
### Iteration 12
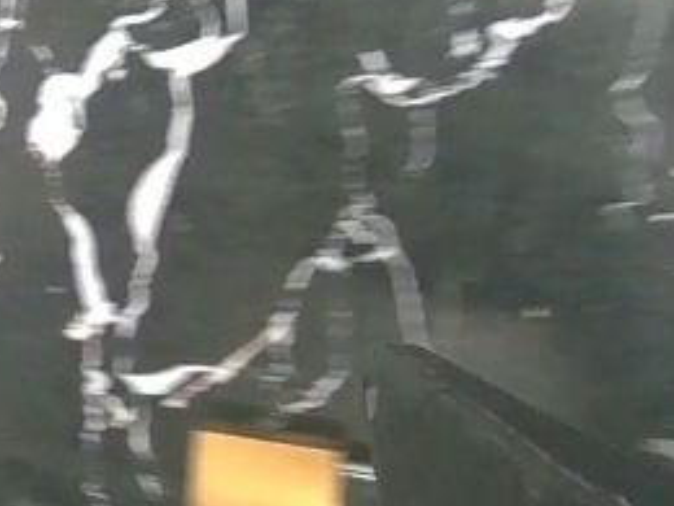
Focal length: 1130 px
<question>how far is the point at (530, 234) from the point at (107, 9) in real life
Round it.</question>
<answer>10 cm</answer>
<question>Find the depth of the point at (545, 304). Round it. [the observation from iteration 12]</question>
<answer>24 cm</answer>
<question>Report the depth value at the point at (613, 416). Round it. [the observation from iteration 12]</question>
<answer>24 cm</answer>

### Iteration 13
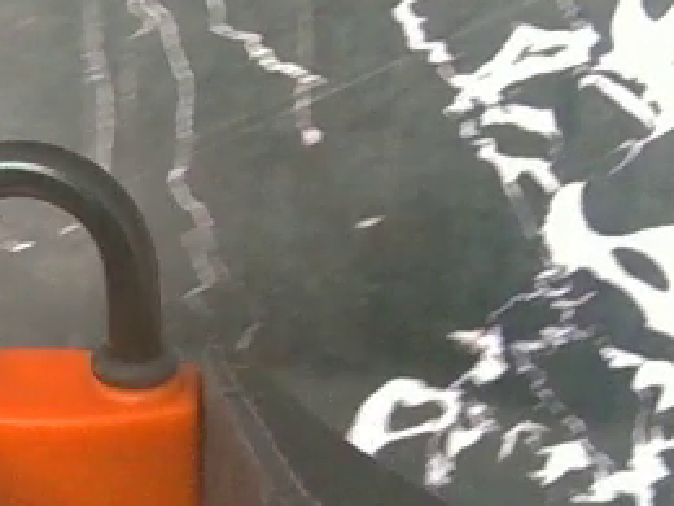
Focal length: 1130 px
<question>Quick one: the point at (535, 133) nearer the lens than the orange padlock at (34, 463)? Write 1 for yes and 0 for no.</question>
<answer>0</answer>
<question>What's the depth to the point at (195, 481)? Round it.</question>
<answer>14 cm</answer>
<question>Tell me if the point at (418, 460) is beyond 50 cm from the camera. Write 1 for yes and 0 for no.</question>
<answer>0</answer>
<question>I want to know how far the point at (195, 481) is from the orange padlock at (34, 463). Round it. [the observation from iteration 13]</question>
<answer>2 cm</answer>
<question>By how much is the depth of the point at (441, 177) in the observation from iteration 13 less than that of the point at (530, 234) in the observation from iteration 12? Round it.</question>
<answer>4 cm</answer>

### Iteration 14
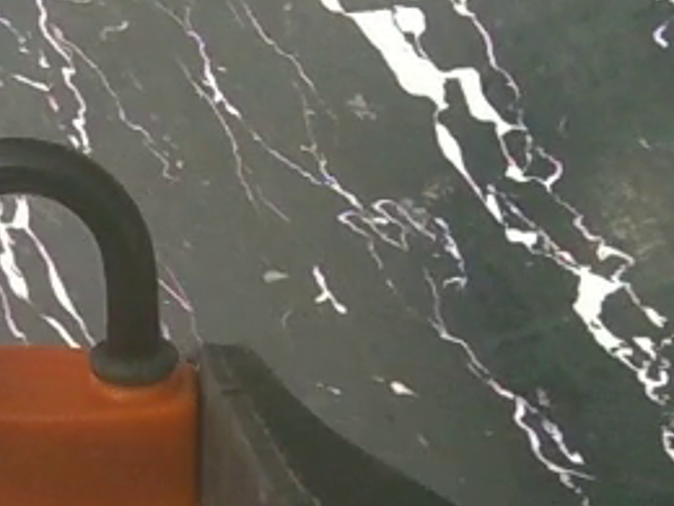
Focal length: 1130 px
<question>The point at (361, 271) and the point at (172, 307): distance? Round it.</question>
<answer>9 cm</answer>
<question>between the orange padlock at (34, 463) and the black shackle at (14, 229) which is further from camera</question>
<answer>the black shackle</answer>
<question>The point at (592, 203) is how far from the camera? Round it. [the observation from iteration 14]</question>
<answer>28 cm</answer>
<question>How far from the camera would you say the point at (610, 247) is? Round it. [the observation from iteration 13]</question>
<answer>19 cm</answer>
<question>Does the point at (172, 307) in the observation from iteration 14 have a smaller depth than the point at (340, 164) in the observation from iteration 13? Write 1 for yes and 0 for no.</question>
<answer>0</answer>
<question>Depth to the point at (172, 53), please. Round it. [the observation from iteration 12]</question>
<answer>24 cm</answer>
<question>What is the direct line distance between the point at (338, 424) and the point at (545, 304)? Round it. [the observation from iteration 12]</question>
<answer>5 cm</answer>
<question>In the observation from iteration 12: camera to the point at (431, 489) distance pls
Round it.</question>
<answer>13 cm</answer>
